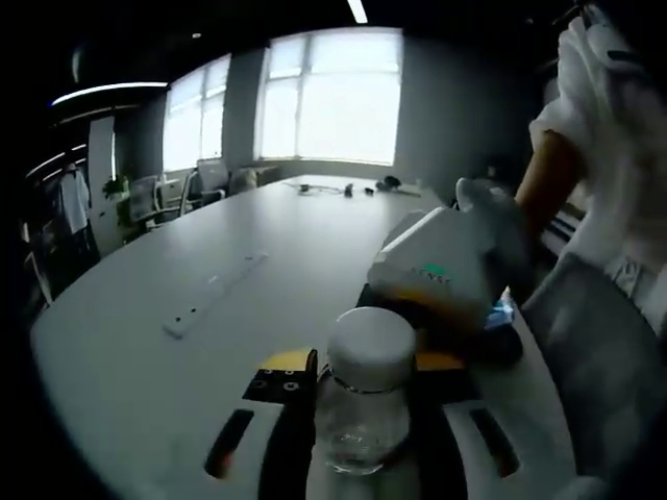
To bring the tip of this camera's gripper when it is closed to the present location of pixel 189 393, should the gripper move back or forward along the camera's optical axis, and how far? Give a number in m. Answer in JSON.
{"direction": "forward", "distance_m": 0.046}

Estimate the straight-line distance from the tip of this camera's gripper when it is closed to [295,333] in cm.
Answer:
20.1

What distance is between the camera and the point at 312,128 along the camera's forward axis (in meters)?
2.248

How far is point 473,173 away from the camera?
1952mm

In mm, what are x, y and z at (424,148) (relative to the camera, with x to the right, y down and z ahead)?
(709, -1121, 2001)

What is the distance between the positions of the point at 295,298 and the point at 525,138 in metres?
2.636

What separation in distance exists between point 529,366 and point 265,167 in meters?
2.705

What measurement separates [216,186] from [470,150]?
2656 mm

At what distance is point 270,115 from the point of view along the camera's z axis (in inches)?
88.25

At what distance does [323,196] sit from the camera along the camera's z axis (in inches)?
44.33

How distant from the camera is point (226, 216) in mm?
756

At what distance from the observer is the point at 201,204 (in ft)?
5.705

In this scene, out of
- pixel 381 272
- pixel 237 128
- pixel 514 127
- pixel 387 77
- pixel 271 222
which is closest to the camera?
pixel 381 272

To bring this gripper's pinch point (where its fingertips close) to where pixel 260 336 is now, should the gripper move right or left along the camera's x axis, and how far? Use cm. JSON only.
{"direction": "left", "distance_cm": 13.4}

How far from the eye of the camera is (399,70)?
5.610ft

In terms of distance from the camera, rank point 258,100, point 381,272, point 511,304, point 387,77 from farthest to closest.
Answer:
point 258,100 > point 387,77 > point 511,304 > point 381,272

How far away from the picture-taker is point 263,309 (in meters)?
0.333

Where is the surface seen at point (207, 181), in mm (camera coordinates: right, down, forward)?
(-1501, -769, 1784)

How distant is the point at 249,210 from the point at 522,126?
2615 mm

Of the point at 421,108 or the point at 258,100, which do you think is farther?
the point at 258,100

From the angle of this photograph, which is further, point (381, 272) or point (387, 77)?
point (387, 77)

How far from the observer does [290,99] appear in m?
2.121

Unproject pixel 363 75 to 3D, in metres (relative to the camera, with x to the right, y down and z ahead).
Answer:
(0.083, -2.024, 1.844)

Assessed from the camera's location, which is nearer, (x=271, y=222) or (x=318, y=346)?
(x=318, y=346)

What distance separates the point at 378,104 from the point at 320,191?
5.044 ft

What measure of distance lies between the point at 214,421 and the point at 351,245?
0.503 metres

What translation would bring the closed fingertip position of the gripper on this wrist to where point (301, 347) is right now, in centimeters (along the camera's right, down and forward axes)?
(-7.0, 7.1, 15.1)
